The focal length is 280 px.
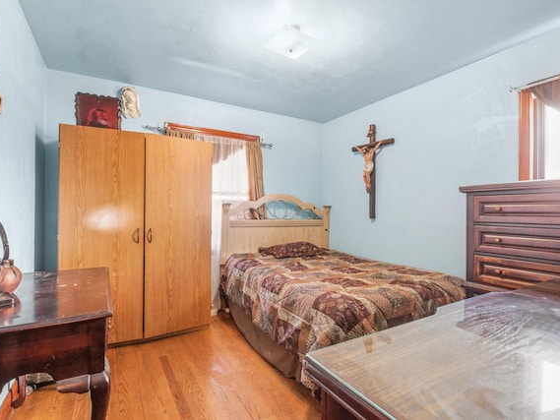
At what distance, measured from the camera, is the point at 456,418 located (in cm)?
39

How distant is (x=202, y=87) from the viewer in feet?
9.81

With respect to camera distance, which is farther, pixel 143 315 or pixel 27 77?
pixel 143 315

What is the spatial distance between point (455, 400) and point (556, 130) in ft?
8.98

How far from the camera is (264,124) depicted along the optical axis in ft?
12.5

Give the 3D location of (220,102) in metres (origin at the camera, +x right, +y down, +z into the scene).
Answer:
(-0.73, -1.32, 3.45)

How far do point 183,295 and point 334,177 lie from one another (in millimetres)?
2545

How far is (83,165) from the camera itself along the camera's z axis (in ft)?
7.34

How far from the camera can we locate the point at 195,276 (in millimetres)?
2689

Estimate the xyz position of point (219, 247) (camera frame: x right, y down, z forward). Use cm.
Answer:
(-71, 44, 330)

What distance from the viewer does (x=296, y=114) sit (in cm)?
391

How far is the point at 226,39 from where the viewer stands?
7.08 feet

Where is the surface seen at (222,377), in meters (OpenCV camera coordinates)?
(-0.41, 1.20, 2.00)

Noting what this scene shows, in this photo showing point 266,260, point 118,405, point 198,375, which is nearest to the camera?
point 118,405

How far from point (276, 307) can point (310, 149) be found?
270cm

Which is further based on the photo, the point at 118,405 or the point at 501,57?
the point at 501,57

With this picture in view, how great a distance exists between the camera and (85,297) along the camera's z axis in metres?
1.17

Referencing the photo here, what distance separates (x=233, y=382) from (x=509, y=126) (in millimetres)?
2904

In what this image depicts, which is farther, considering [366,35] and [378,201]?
[378,201]

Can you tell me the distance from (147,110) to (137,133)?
0.76 meters

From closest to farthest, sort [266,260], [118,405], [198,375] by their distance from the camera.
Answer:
[118,405], [198,375], [266,260]

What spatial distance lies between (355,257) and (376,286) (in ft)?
4.64

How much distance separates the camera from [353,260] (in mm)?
3282
